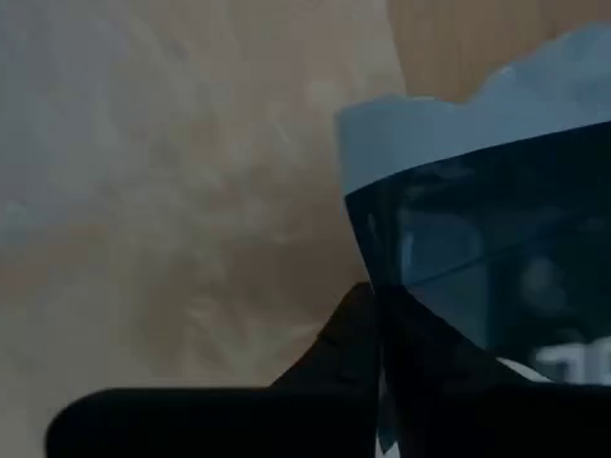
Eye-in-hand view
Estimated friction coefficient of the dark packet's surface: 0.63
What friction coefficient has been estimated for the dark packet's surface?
The estimated friction coefficient of the dark packet's surface is 0.63.
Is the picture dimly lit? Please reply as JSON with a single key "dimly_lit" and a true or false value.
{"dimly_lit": true}
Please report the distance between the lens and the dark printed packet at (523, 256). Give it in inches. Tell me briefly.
Roughly 5 in from the viewpoint.
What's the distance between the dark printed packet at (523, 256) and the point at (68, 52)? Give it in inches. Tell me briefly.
Close to 6 in.
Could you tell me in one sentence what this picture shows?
A dim, blurry close-up shows black gripper fingers at the bottom edge meeting a dark packet with a pale, jagged top edge, beside a shiny, pale brownish surface.
